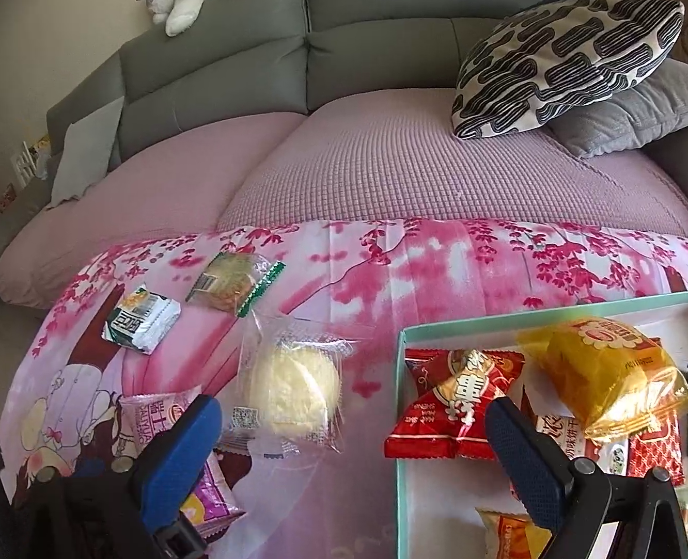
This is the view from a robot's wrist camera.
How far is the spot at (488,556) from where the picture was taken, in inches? 3.6
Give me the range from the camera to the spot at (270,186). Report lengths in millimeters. 413
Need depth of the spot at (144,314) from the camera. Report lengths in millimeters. 234
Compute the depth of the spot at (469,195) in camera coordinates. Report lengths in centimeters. 31.8
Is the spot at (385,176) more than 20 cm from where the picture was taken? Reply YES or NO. YES
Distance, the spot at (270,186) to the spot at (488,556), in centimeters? 44.0
